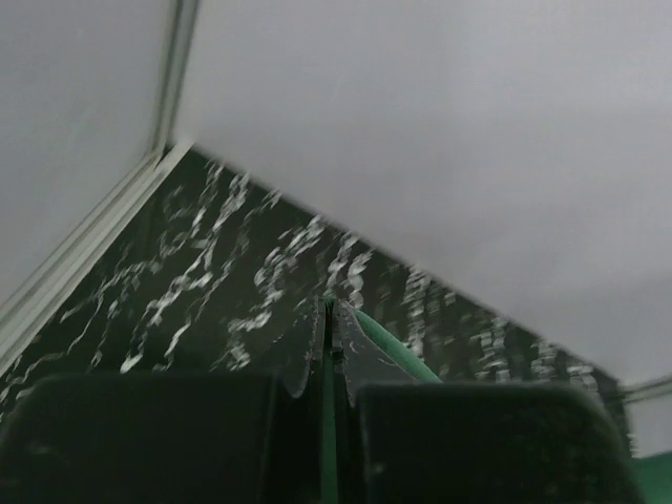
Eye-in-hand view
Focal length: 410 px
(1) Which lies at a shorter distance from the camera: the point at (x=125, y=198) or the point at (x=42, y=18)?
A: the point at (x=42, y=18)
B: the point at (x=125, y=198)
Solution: A
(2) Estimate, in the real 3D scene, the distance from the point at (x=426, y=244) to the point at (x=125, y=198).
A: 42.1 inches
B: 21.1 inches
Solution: B
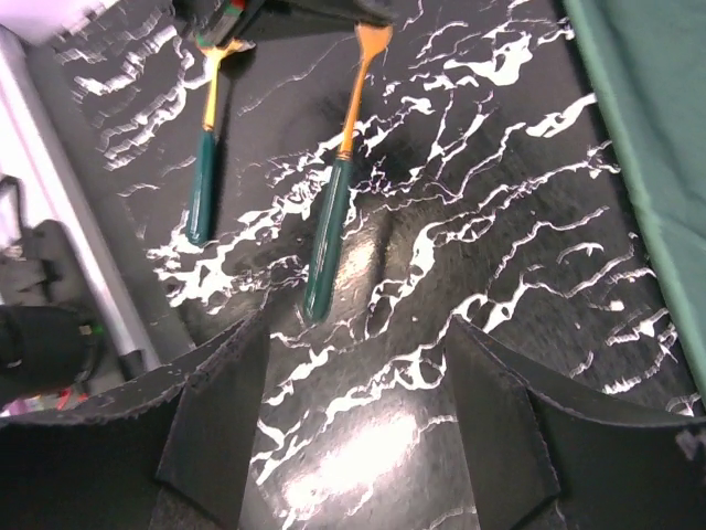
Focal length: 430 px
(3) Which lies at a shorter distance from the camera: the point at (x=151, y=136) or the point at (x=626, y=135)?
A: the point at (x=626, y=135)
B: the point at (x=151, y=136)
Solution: A
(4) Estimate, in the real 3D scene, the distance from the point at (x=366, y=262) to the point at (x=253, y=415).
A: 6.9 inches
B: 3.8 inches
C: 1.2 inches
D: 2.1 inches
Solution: A
